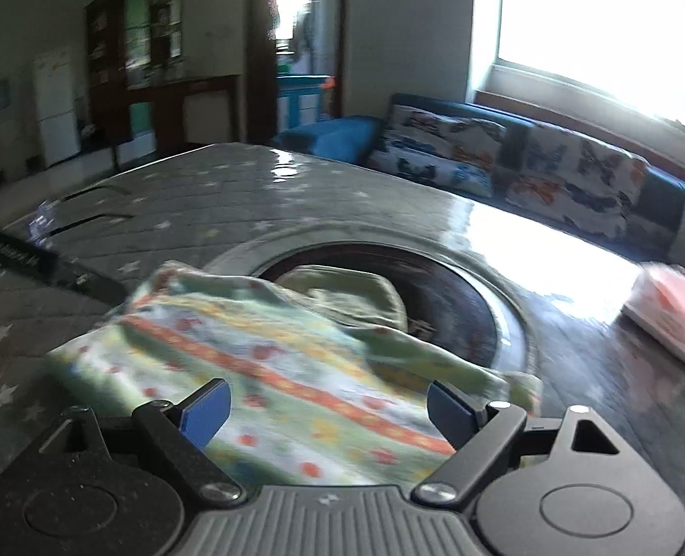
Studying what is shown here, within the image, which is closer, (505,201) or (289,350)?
(289,350)

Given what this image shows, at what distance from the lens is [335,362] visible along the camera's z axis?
0.231m

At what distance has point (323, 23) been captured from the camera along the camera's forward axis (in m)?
3.574

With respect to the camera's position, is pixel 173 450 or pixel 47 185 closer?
pixel 173 450

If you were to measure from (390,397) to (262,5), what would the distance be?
116.79 inches

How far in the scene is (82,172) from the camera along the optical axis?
3.005 meters

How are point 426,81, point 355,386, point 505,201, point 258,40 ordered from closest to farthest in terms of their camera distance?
point 355,386, point 505,201, point 426,81, point 258,40

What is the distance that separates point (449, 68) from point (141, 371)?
209.3cm

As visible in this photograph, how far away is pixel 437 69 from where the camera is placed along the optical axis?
1785mm

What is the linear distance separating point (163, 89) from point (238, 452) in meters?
2.989

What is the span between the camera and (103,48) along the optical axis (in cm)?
325.6

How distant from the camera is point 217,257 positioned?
1.209 ft

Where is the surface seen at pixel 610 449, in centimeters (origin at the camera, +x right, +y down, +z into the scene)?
(6.4, 3.9, 6.3)

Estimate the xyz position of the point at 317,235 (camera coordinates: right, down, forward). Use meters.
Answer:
(-0.029, -0.049, 0.421)

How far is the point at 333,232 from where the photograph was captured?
1.410ft

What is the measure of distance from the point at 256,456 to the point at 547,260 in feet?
1.326

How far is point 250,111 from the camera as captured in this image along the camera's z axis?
2634mm

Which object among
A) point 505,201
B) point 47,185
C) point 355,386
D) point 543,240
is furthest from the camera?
point 47,185

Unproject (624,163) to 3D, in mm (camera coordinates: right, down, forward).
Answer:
(1306, -543, 1279)

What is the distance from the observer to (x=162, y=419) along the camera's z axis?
76 mm

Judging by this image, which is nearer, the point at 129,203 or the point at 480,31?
the point at 129,203

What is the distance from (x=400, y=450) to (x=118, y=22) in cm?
514.4

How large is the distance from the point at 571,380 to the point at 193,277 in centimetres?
32.5
